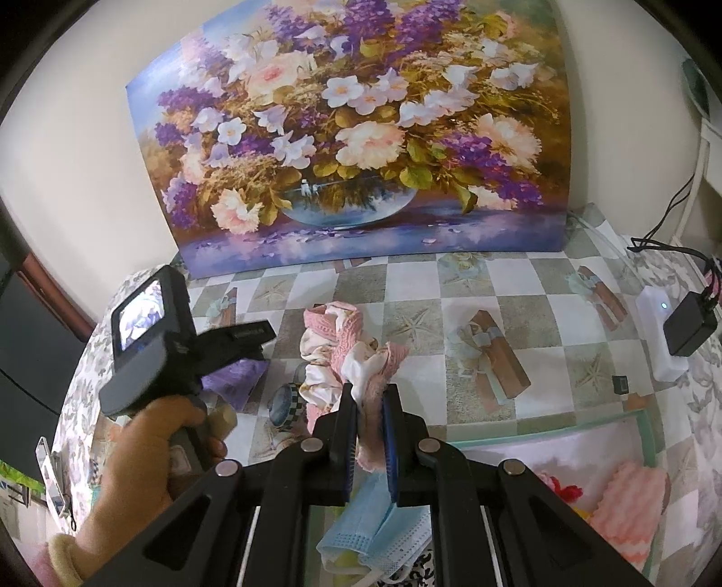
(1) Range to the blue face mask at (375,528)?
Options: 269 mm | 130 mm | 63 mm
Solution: 130 mm
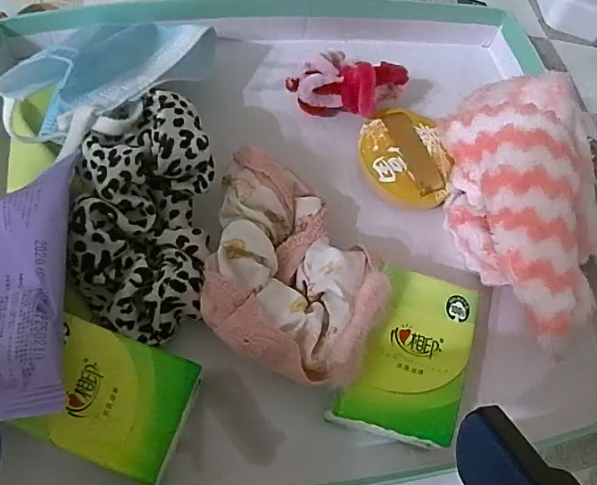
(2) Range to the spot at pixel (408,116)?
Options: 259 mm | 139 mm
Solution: 259 mm
